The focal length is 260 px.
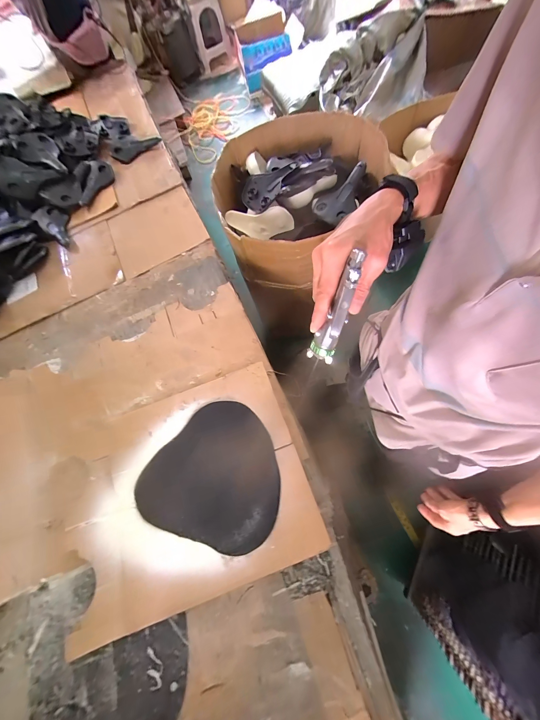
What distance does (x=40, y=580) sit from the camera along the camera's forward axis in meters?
0.62

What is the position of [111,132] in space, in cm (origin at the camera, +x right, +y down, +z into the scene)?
(-81.7, -117.3, 132.9)

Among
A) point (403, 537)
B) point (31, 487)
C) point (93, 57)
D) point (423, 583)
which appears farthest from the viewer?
point (93, 57)

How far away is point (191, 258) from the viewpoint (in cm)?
97.8

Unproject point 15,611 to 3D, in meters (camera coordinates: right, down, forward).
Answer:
(-0.594, 0.587, 0.602)

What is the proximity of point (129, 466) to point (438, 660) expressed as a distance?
1523mm

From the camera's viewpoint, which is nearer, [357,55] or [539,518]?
[539,518]

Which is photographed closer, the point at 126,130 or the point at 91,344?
the point at 91,344

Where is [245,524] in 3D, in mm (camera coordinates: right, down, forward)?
(-58, 392, 614)

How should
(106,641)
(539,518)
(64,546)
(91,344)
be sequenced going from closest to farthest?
1. (539,518)
2. (106,641)
3. (64,546)
4. (91,344)

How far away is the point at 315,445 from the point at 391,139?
1.77 m

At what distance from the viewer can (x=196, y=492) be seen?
25.10 inches

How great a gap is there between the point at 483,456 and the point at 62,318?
4.224 feet

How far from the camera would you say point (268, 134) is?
3.520 feet

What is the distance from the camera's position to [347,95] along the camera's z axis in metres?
1.66

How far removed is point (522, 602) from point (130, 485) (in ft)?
3.31

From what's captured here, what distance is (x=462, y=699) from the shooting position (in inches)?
40.98

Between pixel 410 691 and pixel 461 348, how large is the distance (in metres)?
1.60

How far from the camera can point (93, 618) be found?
571 millimetres

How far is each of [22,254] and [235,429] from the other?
116.0 cm

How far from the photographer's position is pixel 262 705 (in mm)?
504

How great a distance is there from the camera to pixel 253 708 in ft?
1.65

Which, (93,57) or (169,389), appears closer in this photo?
(169,389)
